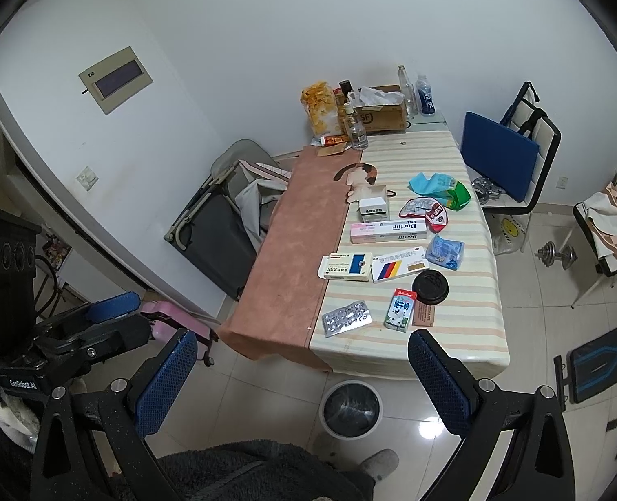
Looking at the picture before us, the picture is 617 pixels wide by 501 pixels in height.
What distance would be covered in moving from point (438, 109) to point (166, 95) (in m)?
1.461

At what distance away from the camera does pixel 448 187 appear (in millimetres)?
625

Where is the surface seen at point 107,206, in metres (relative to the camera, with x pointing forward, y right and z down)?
(0.862, -0.915, -0.209)

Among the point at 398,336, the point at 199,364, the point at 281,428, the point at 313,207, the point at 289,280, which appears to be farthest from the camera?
the point at 199,364

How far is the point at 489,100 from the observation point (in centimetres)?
81.6

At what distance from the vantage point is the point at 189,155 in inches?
50.09

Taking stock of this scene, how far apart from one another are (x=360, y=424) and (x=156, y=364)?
1.105 metres

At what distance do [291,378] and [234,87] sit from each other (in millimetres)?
1618

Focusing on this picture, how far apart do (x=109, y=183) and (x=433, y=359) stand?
1.290 meters

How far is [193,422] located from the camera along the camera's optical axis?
1.150 metres

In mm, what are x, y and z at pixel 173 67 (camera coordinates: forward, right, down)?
(1032, -791, -1107)

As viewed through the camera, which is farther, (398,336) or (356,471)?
(356,471)

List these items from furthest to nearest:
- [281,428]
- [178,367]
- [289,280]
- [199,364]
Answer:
[199,364] → [281,428] → [289,280] → [178,367]

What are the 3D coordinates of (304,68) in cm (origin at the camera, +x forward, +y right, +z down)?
(100.1, -1.2, -90.3)

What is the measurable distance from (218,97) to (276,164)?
1.902ft

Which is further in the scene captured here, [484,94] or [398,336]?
[484,94]

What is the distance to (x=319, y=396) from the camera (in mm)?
1072

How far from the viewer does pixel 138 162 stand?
98.7 cm

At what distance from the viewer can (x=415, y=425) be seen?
0.836m

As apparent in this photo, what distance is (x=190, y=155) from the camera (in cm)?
127.7

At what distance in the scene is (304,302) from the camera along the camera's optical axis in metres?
0.627

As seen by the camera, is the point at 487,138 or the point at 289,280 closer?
the point at 289,280

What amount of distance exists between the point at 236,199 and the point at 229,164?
22.9 centimetres
